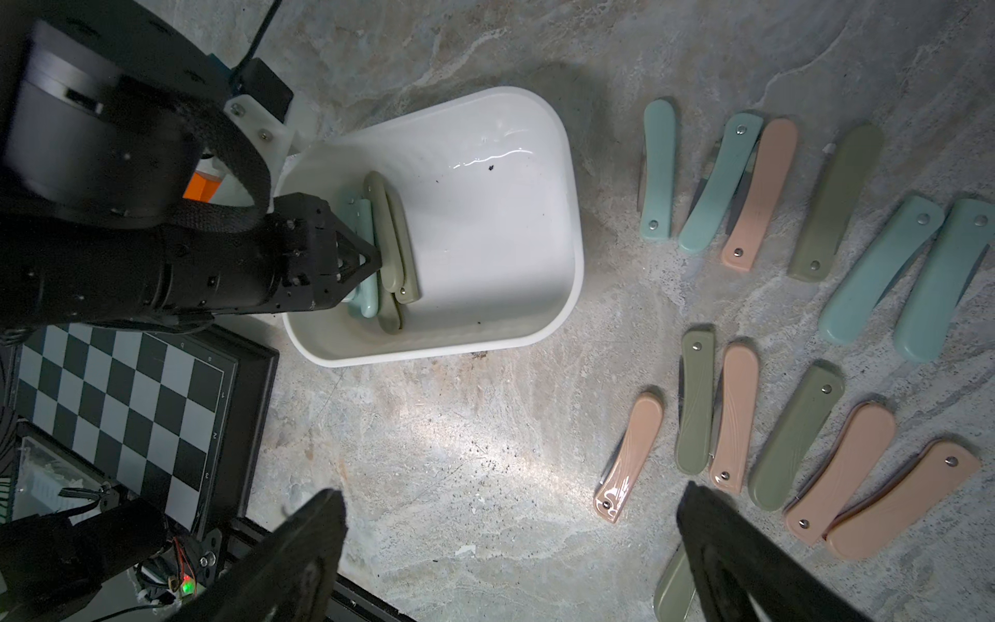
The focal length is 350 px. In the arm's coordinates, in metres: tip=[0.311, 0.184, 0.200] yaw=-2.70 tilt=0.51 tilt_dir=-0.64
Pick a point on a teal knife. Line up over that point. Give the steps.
Teal knife: at (889, 255)
Where the gripper would land: (567, 370)
Gap right in the image ≈ 0.204 m
Gap up in the image ≈ 0.081 m
Image right, in the arm's axes = (cos(yaw), sin(yaw)) = (cos(-2.70), sin(-2.70)) = (-0.904, -0.427)
Image up, in the arm's axes = (-sin(yaw), cos(yaw)) = (0.427, -0.904)
Move = gap right × image right + gap up × image up = 0.204 × (-0.904, -0.427) + 0.081 × (0.427, -0.904) = (-0.150, -0.160) m
New position = tip + move = (0.311, 0.184) + (-0.150, -0.160) = (0.161, 0.024) m
Distance to move = √((-0.150)² + (-0.160)²) = 0.219 m
Already lined up (within 0.02 m)? 0.219 ≥ 0.02, so no
